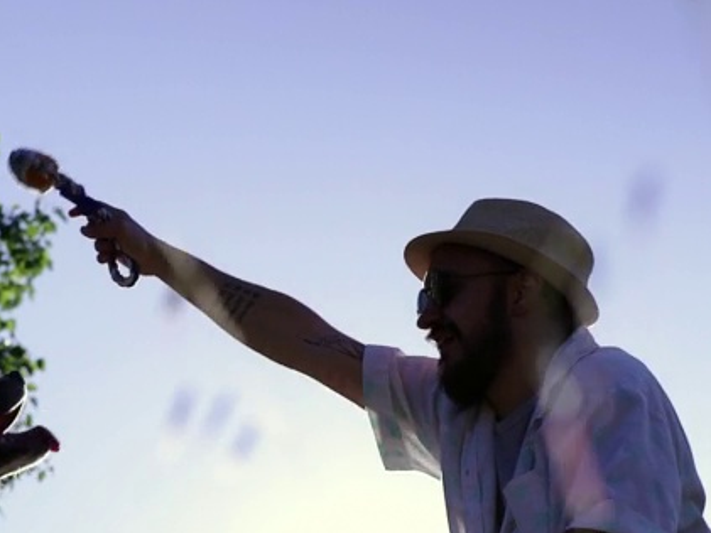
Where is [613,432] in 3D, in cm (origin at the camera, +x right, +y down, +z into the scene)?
(65, 43, 467)

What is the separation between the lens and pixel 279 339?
19.8ft

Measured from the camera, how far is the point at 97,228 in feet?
19.9

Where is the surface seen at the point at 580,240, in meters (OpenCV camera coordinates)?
(0.64, -0.07, 5.27)

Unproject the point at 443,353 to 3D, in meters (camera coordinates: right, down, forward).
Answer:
(0.25, 0.25, 5.22)

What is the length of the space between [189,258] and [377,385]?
90 centimetres

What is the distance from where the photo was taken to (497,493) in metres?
5.08

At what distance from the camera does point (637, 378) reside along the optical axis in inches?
189

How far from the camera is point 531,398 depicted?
202 inches

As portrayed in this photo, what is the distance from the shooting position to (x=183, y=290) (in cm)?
618

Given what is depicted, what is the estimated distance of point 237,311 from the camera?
609cm

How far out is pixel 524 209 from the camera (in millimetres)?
5276

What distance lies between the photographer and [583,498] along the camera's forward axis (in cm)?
459
